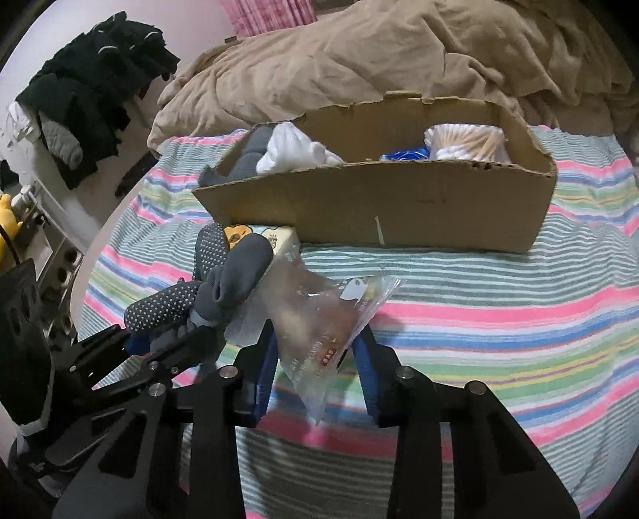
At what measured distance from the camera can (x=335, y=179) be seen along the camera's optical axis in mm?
130

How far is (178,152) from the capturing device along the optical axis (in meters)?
0.367

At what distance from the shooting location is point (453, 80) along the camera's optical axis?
209 millimetres

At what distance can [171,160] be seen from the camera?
1.175 ft

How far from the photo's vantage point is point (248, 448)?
0.109m

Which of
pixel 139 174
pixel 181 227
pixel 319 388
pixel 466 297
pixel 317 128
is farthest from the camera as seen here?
pixel 139 174

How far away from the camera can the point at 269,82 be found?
35.3 cm

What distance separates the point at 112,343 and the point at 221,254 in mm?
110

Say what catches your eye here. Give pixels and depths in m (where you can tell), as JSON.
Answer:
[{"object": "clear plastic bag", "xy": [320, 319]}, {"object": "striped sheet", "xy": [499, 319], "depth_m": 0.117}, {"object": "box", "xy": [399, 204], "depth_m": 0.131}]

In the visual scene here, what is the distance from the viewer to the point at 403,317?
0.455 feet

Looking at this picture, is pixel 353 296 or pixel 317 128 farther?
pixel 317 128

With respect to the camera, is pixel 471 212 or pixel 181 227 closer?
pixel 471 212

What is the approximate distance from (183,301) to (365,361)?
0.392ft

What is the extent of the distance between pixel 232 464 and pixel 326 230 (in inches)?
5.90

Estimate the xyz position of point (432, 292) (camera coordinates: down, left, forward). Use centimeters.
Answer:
(1.8, -7.2, 14.0)

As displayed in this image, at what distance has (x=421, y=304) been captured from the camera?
13.9 cm

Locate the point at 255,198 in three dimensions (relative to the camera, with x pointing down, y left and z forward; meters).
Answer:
(-0.044, 0.042, 0.162)

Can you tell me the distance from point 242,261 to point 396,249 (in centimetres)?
10.0
